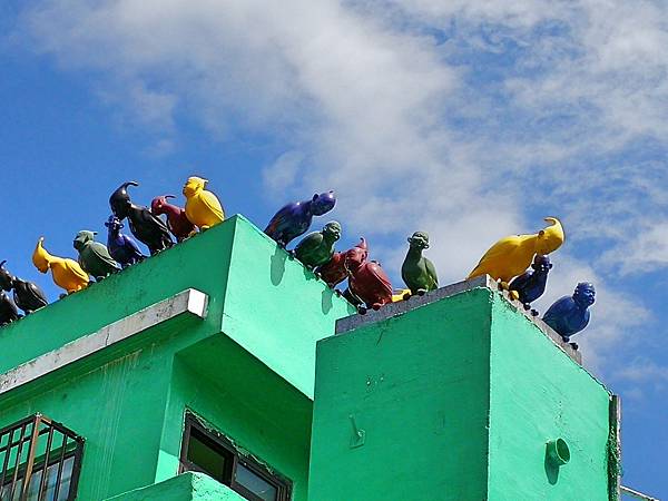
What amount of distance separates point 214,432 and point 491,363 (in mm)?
3574

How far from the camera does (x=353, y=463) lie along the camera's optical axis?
13.3 meters

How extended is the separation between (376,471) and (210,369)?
301 cm

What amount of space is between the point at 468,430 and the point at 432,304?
4.18 ft

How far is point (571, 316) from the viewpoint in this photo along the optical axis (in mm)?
14547

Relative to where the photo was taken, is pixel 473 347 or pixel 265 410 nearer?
pixel 473 347

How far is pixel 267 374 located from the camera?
15.7m

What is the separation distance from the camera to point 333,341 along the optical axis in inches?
556

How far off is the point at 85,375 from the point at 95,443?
883 mm

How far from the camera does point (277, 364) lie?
1573cm

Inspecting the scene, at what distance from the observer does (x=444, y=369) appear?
13305mm

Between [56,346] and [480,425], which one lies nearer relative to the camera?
[480,425]

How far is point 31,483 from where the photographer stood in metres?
15.7

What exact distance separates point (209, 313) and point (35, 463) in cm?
218

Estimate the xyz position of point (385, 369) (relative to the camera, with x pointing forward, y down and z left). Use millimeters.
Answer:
(13641, 930, -406)

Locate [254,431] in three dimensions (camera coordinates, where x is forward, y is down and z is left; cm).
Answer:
(1619, 168, 74)

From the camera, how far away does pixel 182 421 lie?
1535 cm

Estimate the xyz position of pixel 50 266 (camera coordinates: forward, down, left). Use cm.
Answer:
(1783, 17, 291)

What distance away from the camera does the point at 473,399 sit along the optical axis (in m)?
13.0

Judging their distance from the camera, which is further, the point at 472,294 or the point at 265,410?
the point at 265,410

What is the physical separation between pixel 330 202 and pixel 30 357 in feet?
10.9
